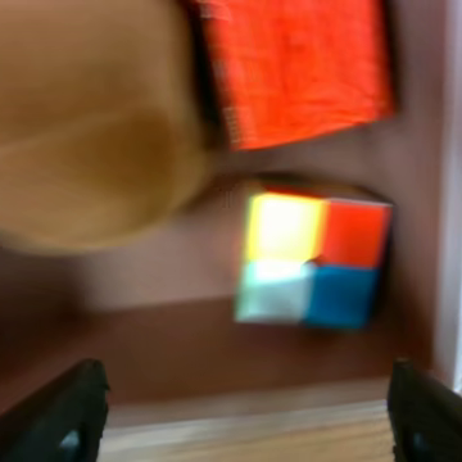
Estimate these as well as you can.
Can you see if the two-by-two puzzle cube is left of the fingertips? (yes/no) no
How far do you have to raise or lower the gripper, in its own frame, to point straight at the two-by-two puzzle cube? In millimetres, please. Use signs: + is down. -6
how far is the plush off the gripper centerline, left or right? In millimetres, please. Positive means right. -52
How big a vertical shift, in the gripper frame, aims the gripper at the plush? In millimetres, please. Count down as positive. -59
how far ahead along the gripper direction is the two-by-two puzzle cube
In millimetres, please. 69
